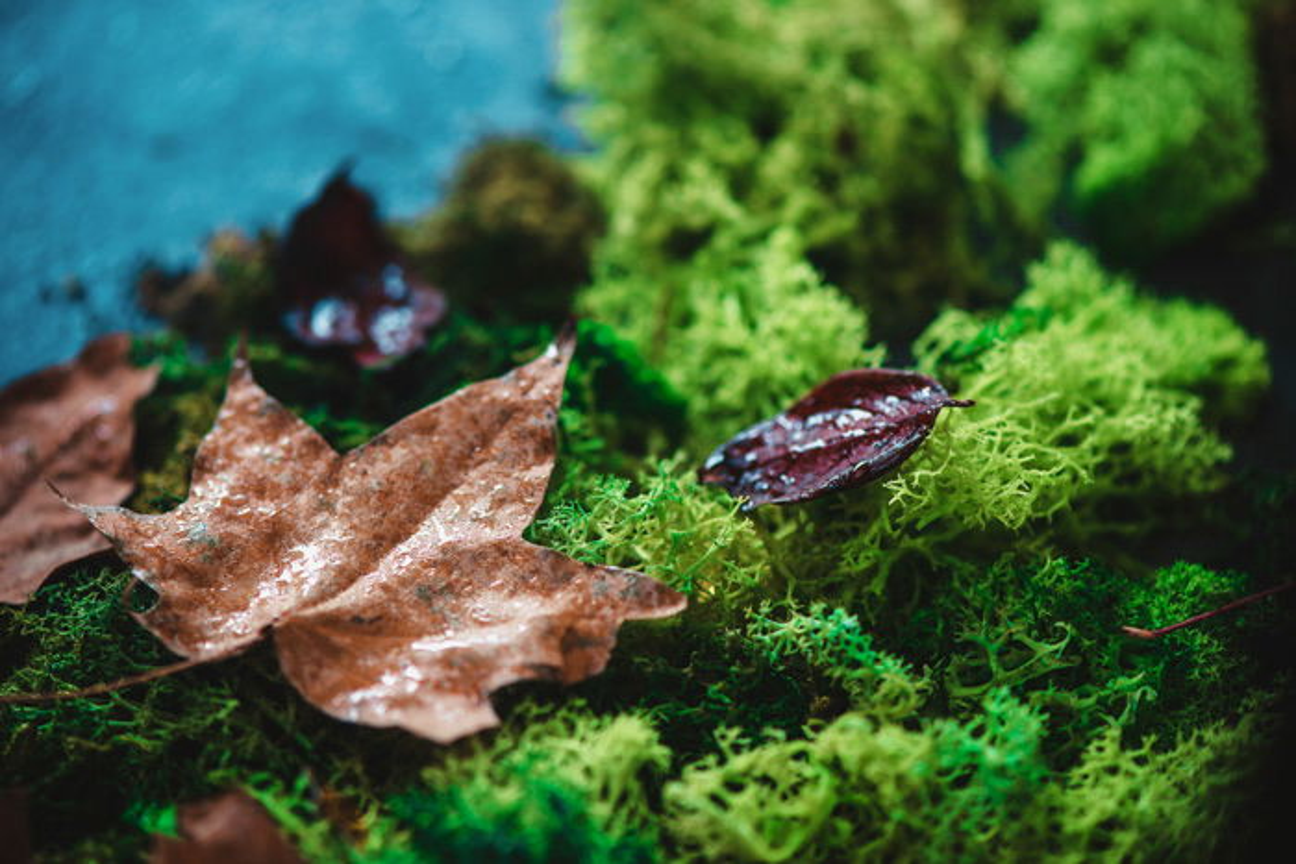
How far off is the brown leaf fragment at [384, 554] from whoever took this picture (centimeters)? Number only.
16.5
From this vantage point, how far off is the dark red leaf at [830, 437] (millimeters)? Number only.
178
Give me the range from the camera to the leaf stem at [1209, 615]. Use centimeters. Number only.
16.6
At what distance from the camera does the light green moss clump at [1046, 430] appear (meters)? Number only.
0.182
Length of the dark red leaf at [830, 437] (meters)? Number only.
0.044
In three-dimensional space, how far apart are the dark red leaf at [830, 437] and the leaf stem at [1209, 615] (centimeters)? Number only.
6.1
